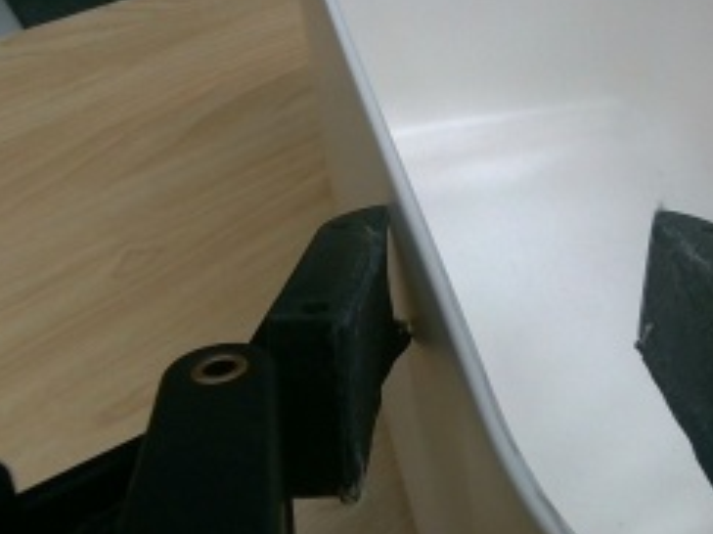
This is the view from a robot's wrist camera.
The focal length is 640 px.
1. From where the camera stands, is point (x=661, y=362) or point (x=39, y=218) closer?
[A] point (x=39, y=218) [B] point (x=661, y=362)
[B] point (x=661, y=362)
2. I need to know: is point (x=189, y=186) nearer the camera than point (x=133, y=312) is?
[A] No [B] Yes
[A] No
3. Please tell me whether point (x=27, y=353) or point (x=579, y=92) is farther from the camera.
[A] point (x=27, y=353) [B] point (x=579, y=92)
[B] point (x=579, y=92)
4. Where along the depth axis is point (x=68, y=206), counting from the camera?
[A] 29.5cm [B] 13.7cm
[A] 29.5cm
